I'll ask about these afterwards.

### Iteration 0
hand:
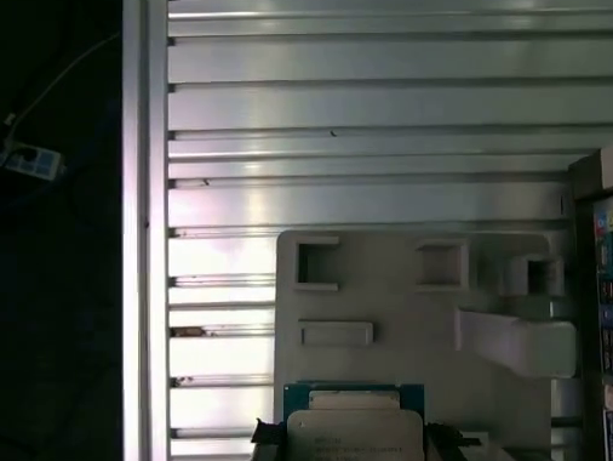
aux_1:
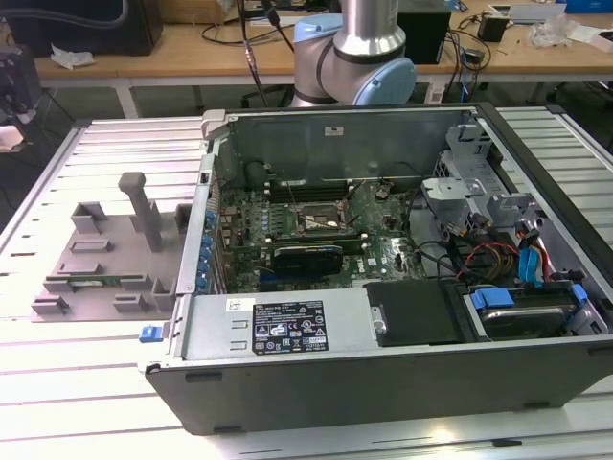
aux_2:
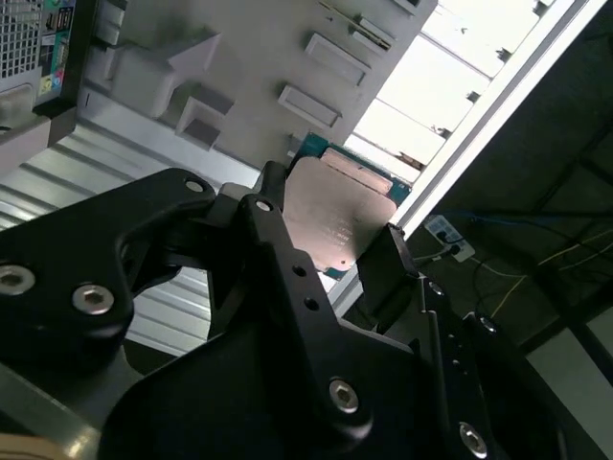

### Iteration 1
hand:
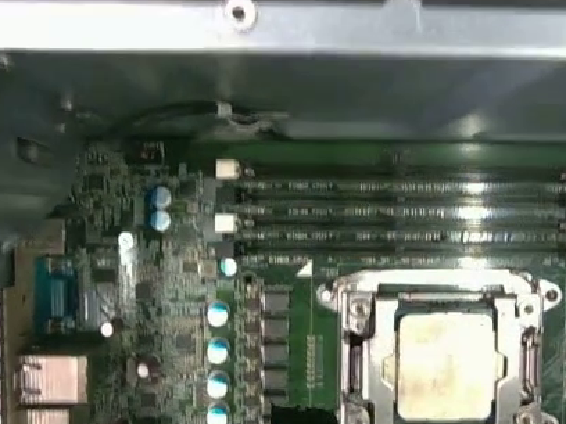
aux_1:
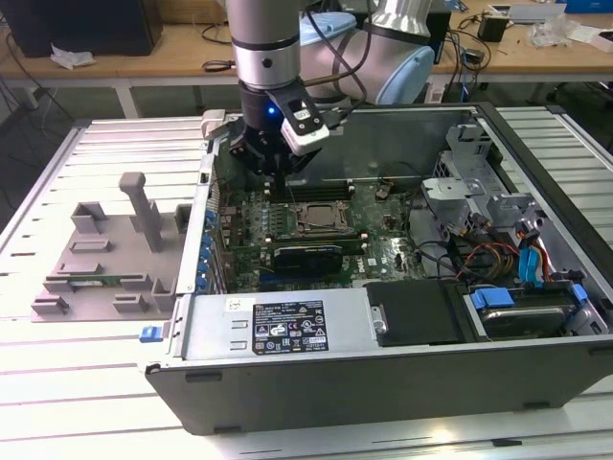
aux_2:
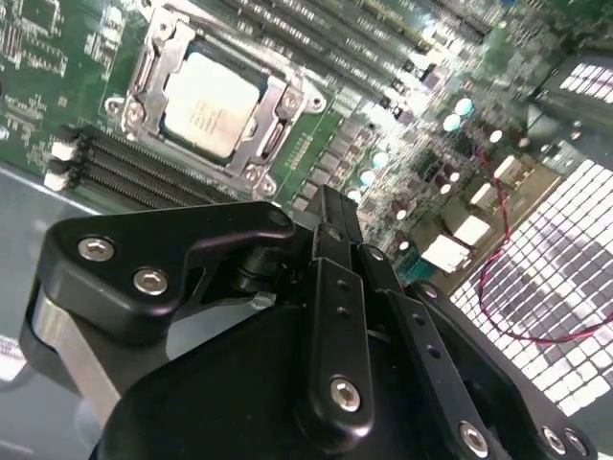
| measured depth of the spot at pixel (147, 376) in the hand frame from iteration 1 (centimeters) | 22.0 |
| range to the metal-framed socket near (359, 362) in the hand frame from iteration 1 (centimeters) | 22.4 |
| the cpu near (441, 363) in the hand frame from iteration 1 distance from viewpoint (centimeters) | 22.3 |
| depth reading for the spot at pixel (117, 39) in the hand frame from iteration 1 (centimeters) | 7.6 |
